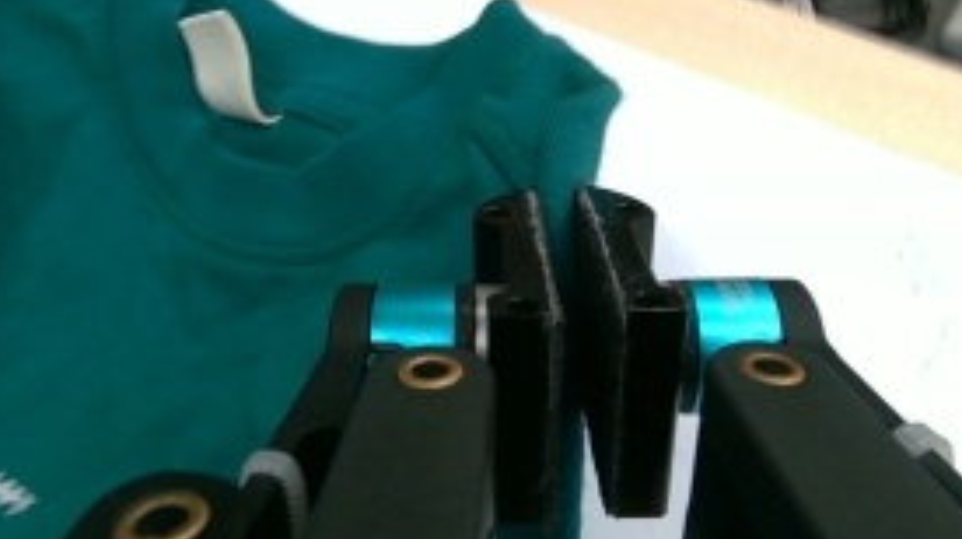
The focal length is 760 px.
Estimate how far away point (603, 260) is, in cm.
10.0
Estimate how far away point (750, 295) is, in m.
0.09
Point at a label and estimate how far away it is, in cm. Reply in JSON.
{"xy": [225, 68], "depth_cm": 18.4}
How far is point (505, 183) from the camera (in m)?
0.16
